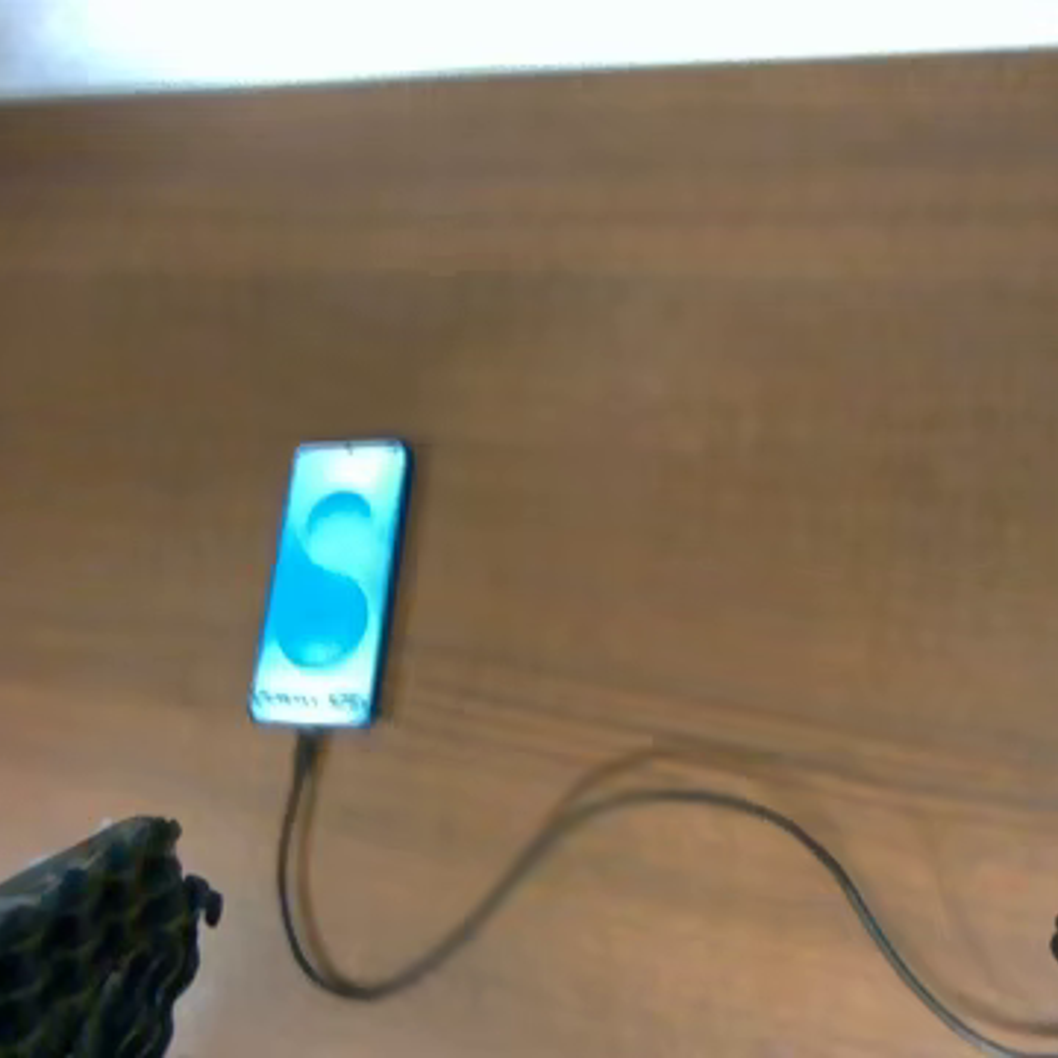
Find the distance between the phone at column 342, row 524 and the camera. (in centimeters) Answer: 53.1 centimeters.
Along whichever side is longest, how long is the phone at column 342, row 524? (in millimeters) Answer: 158 millimeters.
